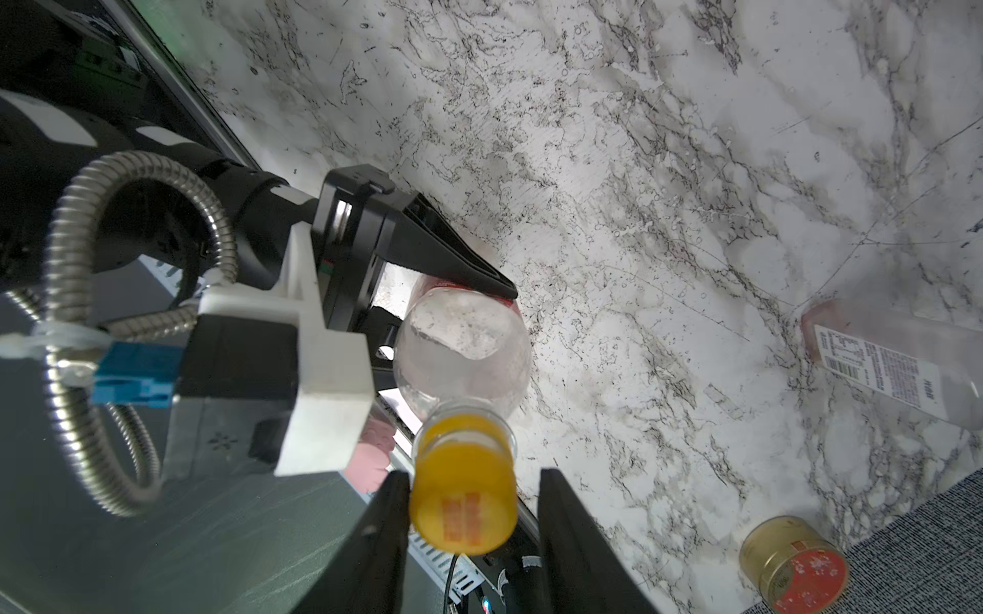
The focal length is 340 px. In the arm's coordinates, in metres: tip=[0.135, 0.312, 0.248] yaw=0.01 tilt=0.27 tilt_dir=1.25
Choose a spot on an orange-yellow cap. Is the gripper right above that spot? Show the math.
Orange-yellow cap: at (462, 497)
Going straight down, the gripper lands at: (458, 301)
Gap right in the picture ≈ -0.006 m
Gap up in the picture ≈ 0.010 m (as if seen from straight overhead; perspective puts the point's pixel below the landing spot)
Picture right, in the arm's axes = (cos(yaw), sin(yaw)) = (cos(0.01), sin(0.01)) = (1.000, 0.010)
Picture up, in the arm's axes = (-sin(yaw), cos(yaw)) = (-0.010, 1.000)
Move = gap right × picture right + gap up × picture up = -0.006 × (1.000, 0.010) + 0.010 × (-0.010, 1.000) = (-0.006, 0.010) m
Goal = tip + move = (0.135, 0.312) + (-0.006, 0.010) = (0.129, 0.322) m
Length of the move = √((-0.006)² + 0.010²) = 0.012 m
Lined up (within 0.02 m)? 0.012 < 0.02, so yes
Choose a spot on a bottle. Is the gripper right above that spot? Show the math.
Bottle: at (868, 335)
Going straight down, the gripper lands at: (458, 301)
Gap right in the picture ≈ 0.353 m
Gap up in the picture ≈ -0.022 m
Picture right, in the arm's axes = (cos(yaw), sin(yaw)) = (cos(0.01), sin(0.01)) = (1.000, 0.010)
Picture up, in the arm's axes = (-sin(yaw), cos(yaw)) = (-0.010, 1.000)
Move = gap right × picture right + gap up × picture up = 0.353 × (1.000, 0.010) + (-0.022) × (-0.010, 1.000) = (0.353, -0.018) m
Goal = tip + move = (0.135, 0.312) + (0.353, -0.018) = (0.488, 0.294) m
Length of the move = √(0.353² + (-0.018)²) = 0.353 m
Lined up (within 0.02 m)? 0.353 ≥ 0.02, so no
